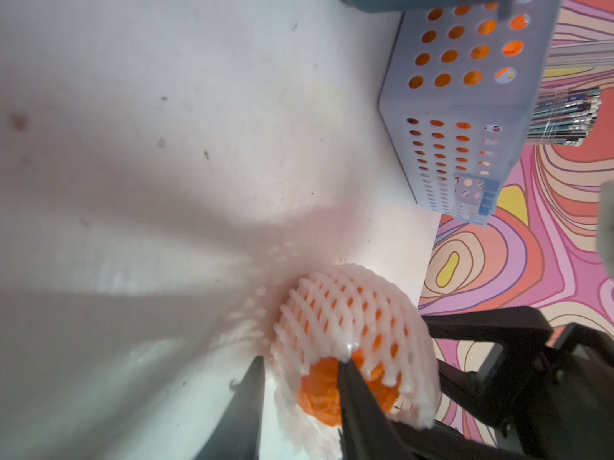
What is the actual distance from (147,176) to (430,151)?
0.195 metres

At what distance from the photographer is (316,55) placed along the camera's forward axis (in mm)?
102

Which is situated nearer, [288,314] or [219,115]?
[219,115]

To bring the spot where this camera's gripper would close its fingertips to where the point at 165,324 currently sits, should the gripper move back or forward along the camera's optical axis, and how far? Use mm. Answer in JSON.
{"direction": "back", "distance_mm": 18}

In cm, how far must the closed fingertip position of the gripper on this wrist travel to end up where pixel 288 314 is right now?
2.7

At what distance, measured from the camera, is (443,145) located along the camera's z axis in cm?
18.2

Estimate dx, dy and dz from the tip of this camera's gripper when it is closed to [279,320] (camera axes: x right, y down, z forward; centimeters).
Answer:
(-1.2, -0.7, 3.2)

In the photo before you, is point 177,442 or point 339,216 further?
point 339,216

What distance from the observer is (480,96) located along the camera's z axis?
0.139 metres

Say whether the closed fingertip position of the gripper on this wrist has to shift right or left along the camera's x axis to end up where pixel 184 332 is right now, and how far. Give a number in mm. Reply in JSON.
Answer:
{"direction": "left", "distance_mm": 39}

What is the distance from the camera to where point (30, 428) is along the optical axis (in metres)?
0.056

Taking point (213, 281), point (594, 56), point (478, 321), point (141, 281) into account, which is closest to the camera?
point (141, 281)

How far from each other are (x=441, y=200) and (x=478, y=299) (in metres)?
0.479

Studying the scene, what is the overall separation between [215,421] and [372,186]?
165mm

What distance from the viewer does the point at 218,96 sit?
0.072m

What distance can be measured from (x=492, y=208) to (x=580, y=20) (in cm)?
62.7

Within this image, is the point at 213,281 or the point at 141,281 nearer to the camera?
the point at 141,281

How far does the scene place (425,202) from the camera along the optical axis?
1.082 feet

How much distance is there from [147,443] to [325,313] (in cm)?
7.3

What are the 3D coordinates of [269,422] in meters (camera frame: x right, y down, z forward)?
(-0.022, 0.104, 0.149)

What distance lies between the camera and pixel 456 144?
0.175 m

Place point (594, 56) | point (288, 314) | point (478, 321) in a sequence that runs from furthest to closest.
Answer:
point (594, 56)
point (478, 321)
point (288, 314)

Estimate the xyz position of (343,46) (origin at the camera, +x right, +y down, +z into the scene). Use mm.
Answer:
(17, -81, 121)

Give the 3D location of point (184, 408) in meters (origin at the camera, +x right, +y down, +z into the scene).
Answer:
(-0.044, 0.060, 0.092)

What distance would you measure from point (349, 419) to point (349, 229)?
0.118 metres

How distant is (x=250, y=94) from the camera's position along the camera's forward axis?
0.080 m

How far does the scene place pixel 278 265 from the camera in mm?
119
